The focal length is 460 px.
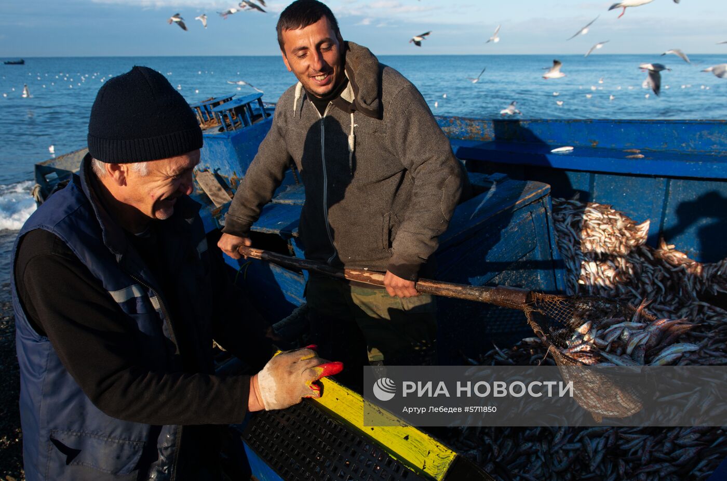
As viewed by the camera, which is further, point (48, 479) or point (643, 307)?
point (643, 307)

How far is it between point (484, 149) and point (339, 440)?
17.3 ft

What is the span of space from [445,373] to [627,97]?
39.9 metres

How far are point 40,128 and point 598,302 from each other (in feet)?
117

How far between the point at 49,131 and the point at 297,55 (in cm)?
3283

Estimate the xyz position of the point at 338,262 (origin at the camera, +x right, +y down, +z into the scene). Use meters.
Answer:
(-0.17, 0.15, 3.19)

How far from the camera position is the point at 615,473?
3184mm

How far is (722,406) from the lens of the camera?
3314 millimetres

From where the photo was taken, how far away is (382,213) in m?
2.93

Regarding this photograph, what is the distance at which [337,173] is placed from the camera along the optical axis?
2895mm

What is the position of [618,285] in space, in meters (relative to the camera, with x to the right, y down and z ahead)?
(2.83, 0.50, 5.16)

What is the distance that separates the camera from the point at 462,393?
384 centimetres

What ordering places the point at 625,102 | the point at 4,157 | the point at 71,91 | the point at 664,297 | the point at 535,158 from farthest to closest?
the point at 71,91
the point at 625,102
the point at 4,157
the point at 535,158
the point at 664,297

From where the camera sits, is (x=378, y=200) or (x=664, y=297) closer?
(x=378, y=200)

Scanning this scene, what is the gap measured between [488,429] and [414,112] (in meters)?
2.50

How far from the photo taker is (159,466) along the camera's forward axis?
1.94 metres

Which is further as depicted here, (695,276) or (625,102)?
(625,102)

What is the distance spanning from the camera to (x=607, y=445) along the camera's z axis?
335 centimetres

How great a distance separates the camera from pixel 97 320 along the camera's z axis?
1.60m

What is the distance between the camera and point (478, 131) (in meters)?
7.29

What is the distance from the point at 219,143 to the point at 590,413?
225 inches

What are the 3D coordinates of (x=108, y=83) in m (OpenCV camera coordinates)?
(-0.95, -0.59, 1.73)

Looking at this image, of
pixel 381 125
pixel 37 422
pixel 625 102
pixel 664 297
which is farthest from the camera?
pixel 625 102
